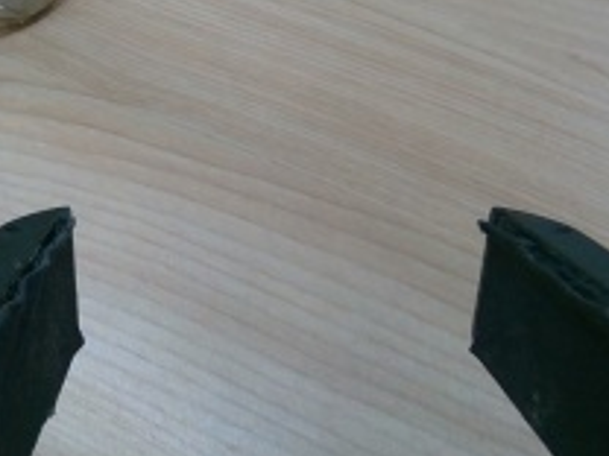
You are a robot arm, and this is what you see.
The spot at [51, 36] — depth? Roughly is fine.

About 9 inches from the camera.

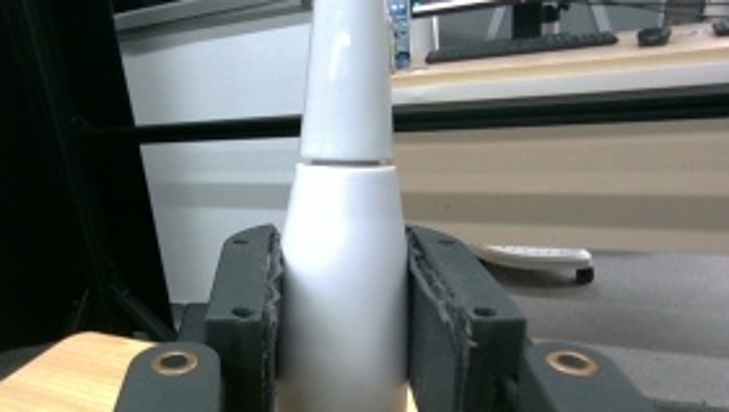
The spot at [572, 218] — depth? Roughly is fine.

About 50 inches from the camera.

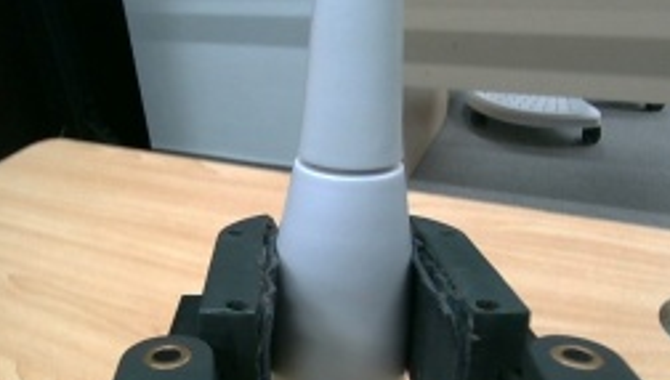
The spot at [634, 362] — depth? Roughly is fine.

About 11 inches from the camera.

